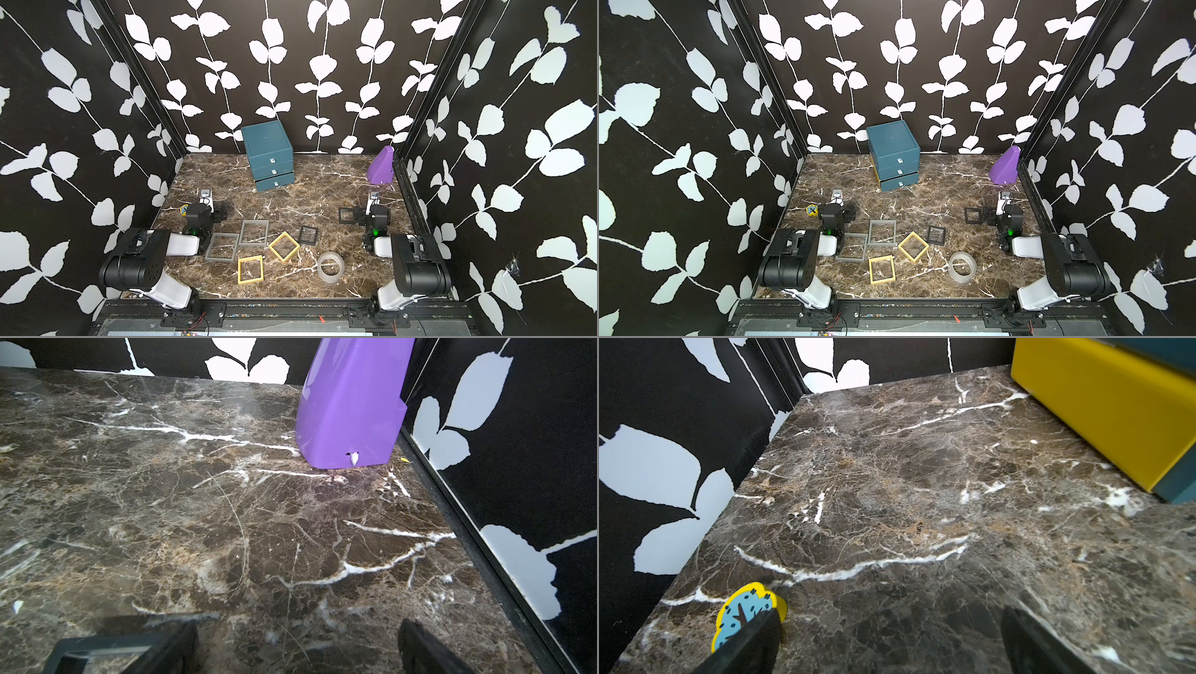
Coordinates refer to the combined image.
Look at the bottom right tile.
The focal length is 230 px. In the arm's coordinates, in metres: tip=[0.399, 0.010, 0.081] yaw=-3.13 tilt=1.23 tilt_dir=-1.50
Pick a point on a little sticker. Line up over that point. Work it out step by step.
Little sticker: at (741, 613)
Spot straight below the gripper: (912, 652)
Error right in the image: about -0.125 m
Error up in the image: about 0.025 m
Image right, in the arm's axes = (cos(yaw), sin(yaw)) = (cos(-3.13), sin(-3.13)) = (-1.000, -0.012)
Image up, in the arm's axes = (-sin(yaw), cos(yaw)) = (0.012, -1.000)
Move = error right * image right + error up * image up = -0.125 * (-1.000, -0.012) + 0.025 * (0.012, -1.000) = (0.125, -0.024) m
Goal = tip + move = (0.399, 0.010) + (0.125, -0.024) = (0.524, -0.014) m
Distance to move = sqrt(0.125^2 + (-0.024)^2) = 0.127 m
Lined up already (within 0.02 m)? 0.127 >= 0.02, so no
